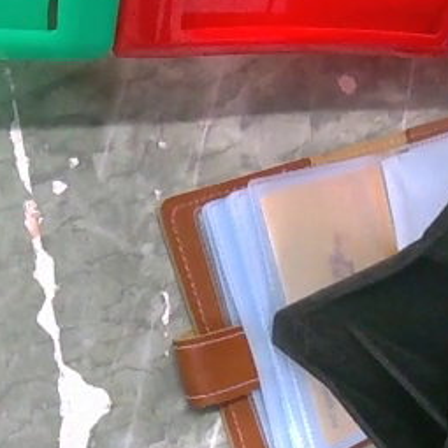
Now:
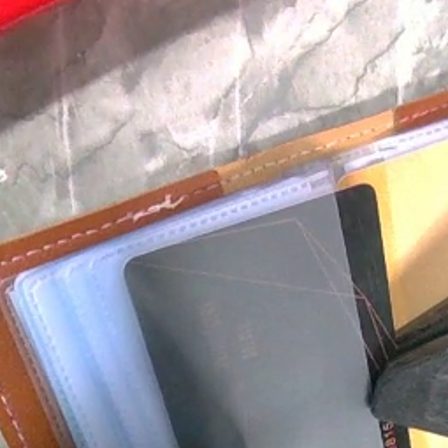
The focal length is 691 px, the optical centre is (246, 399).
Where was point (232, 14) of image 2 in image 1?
[305, 113]
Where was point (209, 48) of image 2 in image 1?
[289, 125]
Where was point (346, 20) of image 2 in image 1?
[365, 139]
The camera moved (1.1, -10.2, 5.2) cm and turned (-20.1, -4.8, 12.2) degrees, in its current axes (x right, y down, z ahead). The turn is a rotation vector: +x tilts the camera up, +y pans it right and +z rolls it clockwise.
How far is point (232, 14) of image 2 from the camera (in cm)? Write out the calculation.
Match in image 1: (305, 113)
Lens distortion: small
Without the rotation = (305, 113) rotated by (20.1, 4.8, -12.2) degrees = (278, -254)
Shift in y = -254 - 14 = -268 px
Pixels from centre = -254 - 399 = -653 px
Depth = (focal length * move down - pixels from centre * move ahead) / shift = (691 * (-10.2) - (-653) * 5.2) / (-268) = (-7048.2 - (-3395.6)) / (-268) = -3652.6 / (-268) = 13.6 cm
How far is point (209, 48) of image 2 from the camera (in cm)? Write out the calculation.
Match in image 1: (289, 125)
Lens distortion: small
Without the rotation = (289, 125) rotated by (20.1, 4.8, -12.2) degrees = (261, -230)
Shift in y = -230 - 48 = -278 px
Pixels from centre = -230 - 399 = -629 px
Depth = (focal length * move down - pixels from centre * move ahead) / shift = (691 * (-10.2) - (-629) * 5.2) / (-278) = (-7048.2 - (-3270.8)) / (-278) = -3777.4 / (-278) = 13.6 cm
